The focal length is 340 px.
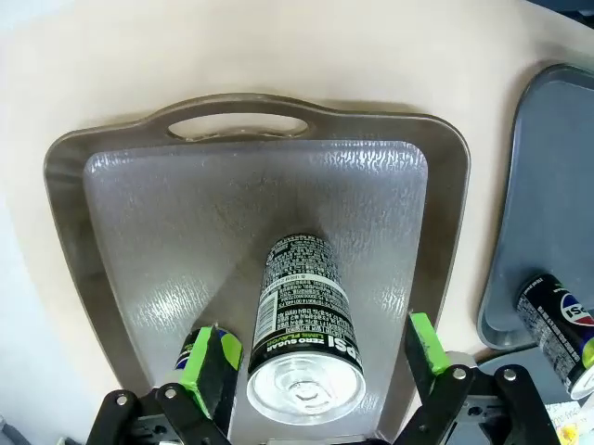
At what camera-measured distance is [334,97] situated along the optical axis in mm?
198

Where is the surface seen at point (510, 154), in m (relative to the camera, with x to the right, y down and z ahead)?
(0.156, -0.053, 0.206)

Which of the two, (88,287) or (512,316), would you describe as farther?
(512,316)

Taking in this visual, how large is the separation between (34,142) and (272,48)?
0.647 ft

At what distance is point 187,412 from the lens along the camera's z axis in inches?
3.24

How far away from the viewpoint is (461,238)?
240 millimetres

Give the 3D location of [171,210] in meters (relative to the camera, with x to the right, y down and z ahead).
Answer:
(-0.088, -0.012, 0.226)

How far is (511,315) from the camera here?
0.274 meters

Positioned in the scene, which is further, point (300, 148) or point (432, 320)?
point (432, 320)

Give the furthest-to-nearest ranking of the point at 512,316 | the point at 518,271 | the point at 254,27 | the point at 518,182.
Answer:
the point at 512,316
the point at 518,271
the point at 518,182
the point at 254,27

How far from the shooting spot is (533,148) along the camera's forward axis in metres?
0.206

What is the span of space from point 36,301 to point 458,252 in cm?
40.4

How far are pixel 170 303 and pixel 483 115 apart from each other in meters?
0.279

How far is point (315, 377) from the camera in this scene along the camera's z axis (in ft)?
0.428

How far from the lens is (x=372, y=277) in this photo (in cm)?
25.0

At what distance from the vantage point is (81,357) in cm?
30.2

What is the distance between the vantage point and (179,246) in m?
0.237

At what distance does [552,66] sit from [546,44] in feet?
0.060

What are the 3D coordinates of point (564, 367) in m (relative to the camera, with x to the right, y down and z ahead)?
(0.199, 0.104, 0.176)

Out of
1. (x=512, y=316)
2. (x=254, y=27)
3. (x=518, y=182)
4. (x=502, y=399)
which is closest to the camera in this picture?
(x=502, y=399)

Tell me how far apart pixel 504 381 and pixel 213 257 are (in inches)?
8.04

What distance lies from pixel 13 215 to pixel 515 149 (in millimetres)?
421

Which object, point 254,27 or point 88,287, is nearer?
point 254,27
